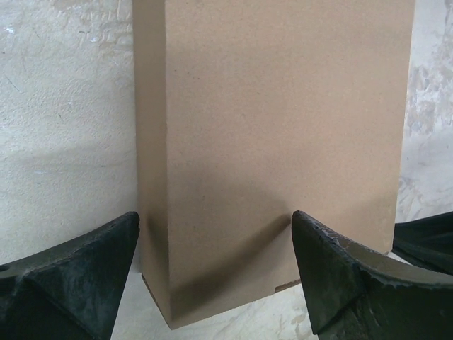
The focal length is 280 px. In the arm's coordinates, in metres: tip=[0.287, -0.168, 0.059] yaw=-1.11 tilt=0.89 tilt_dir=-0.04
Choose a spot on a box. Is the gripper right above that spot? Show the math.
Box: pixel (271, 102)
Spot straight below the gripper: (214, 218)
Error right in the image ≈ 0.022 m
Error up in the image ≈ 0.060 m
Image right, in the arm's axes = (cos(yaw), sin(yaw)) = (cos(-1.11), sin(-1.11)) = (0.445, -0.896)
Image up, in the arm's axes = (-sin(yaw), cos(yaw)) = (0.896, 0.445)
Move = error right × image right + error up × image up = 0.022 × (0.445, -0.896) + 0.060 × (0.896, 0.445) = (0.064, 0.007) m
Target = tip + move = (0.287, -0.168) + (0.064, 0.007) = (0.351, -0.161) m
Length of the move = √(0.064² + 0.007²) = 0.064 m
Lined up (within 0.02 m)? 0.064 ≥ 0.02, so no
